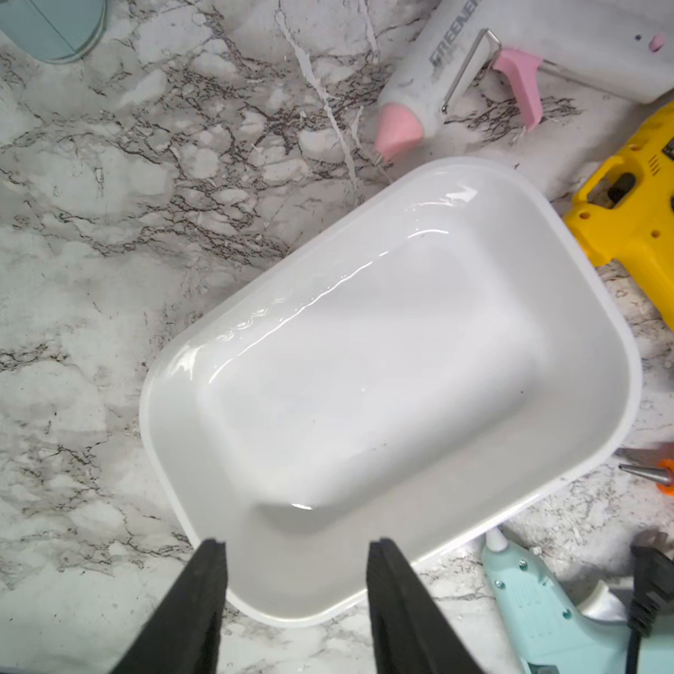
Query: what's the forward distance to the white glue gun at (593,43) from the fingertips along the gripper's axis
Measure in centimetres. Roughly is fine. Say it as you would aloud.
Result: Twenty-one centimetres.
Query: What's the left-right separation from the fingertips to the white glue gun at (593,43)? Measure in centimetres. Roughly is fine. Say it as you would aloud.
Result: Eighteen centimetres right.
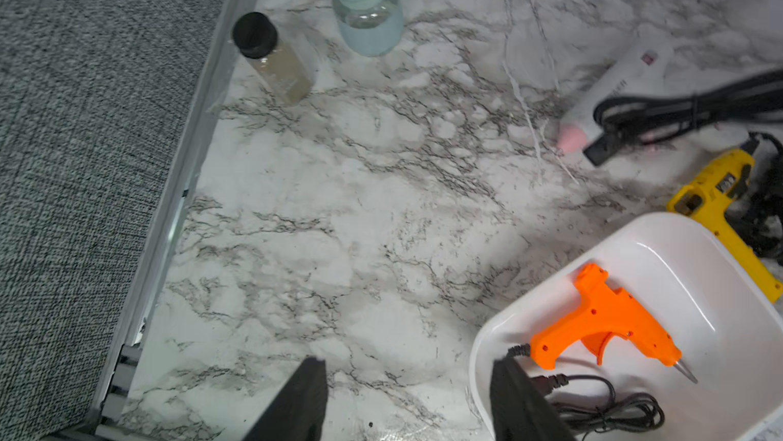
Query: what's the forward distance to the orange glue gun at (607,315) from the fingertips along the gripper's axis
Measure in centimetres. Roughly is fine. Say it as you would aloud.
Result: Seventeen centimetres.
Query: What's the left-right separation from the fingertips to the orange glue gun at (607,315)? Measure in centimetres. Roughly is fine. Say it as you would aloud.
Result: Nineteen centimetres right.
